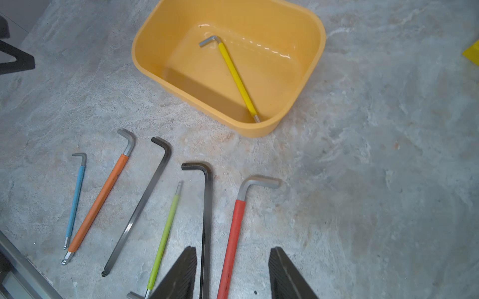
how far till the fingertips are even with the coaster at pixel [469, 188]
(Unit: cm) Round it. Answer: No coaster in view.
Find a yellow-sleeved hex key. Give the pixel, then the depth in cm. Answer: [236, 77], 27 cm
